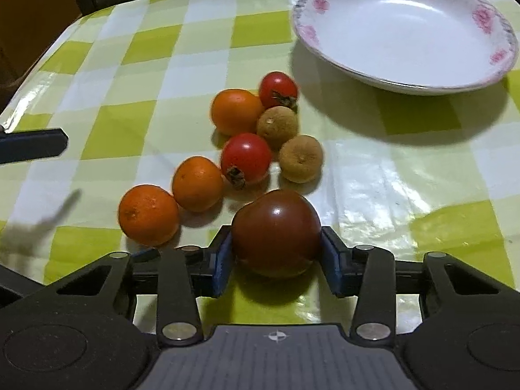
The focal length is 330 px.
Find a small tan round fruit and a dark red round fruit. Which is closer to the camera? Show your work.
Small tan round fruit: at (303, 154), depth ≈ 18.0 cm
Dark red round fruit: at (278, 88), depth ≈ 21.0 cm
Compare the depths: 18.0 < 21.0
Closer: small tan round fruit
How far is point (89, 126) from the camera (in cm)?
23.9
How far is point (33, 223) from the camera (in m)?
0.187
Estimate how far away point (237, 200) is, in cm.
18.9
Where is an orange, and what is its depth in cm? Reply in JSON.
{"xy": [146, 209], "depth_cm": 15.9}
